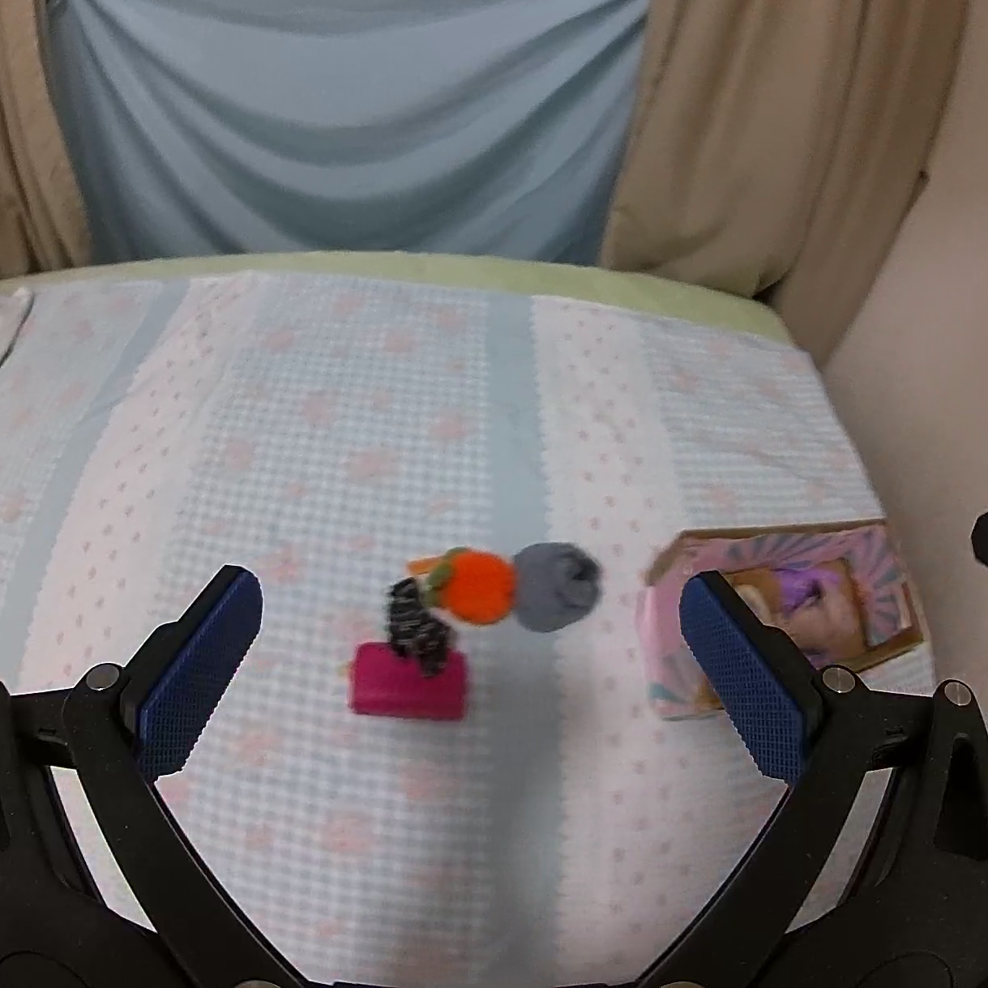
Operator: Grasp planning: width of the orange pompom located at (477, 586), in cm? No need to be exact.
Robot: 7
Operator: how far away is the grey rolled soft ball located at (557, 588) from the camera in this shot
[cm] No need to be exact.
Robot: 43
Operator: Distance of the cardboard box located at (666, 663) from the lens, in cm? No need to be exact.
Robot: 42
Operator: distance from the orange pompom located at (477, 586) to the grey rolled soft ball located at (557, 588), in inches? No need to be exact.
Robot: 3
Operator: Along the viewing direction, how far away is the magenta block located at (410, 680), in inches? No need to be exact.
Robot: 15
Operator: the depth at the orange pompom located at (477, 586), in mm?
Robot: 446
